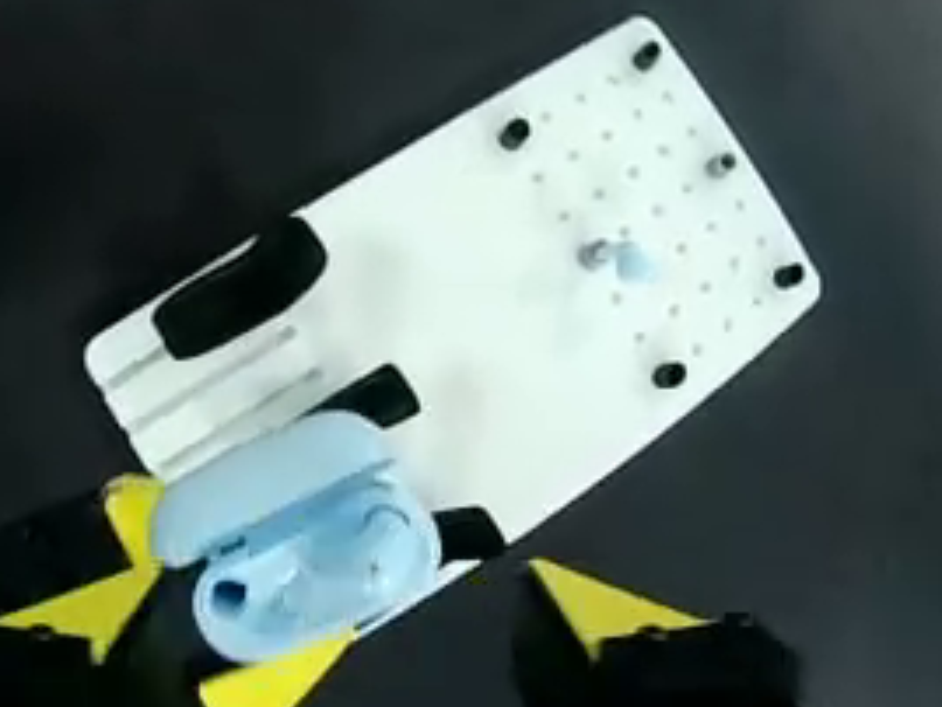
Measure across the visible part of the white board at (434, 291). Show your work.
Physical size ≈ 15.5 cm
Opposite edges: (364, 176), (563, 501)
Size in pixels = √((563 − 364)² + (501 − 176)²) = 381 px
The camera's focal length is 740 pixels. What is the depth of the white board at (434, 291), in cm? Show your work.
Depth = focal length × physical size / size in pixels = 740 × 15.5 / 381 = 30.1 cm
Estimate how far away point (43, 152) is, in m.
0.297
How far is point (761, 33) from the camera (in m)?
0.329
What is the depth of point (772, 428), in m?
0.304
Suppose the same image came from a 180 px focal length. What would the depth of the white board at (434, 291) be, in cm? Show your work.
Depth = focal length × physical size / size in pixels = 180 × 15.5 / 381 = 7.3 cm
